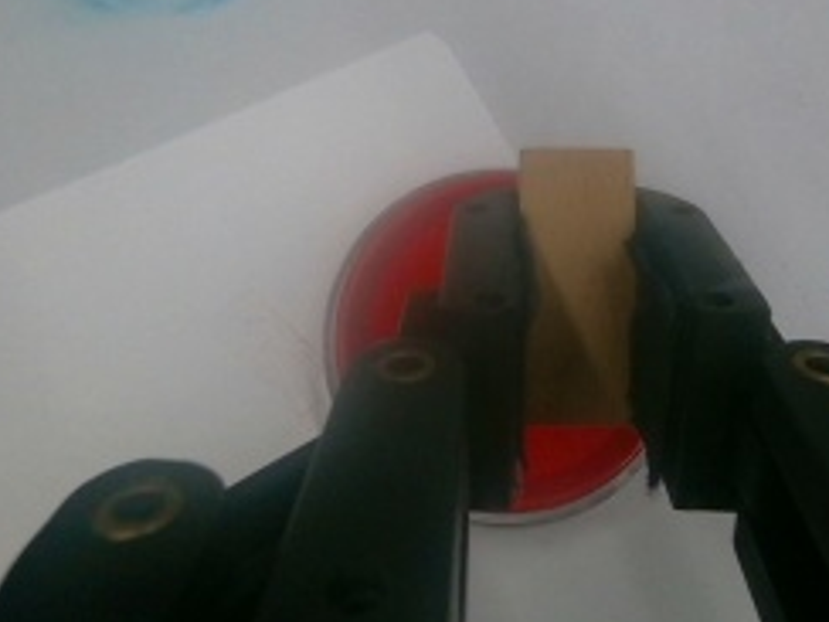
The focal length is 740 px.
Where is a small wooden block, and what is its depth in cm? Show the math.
Position in the image: (575, 181)
Edge pixels: (577, 151), (577, 423)
Size in the image = 423 - 151 = 272 px
Real size ~ 3.5 cm
Depth = focal length * real size / size in the image = 740 * 3.5 / 272 = 9.5 cm
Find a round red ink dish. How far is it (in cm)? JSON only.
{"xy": [579, 460], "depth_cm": 15.2}
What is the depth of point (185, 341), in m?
0.17
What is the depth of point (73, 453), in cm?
15.6
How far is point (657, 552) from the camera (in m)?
0.16
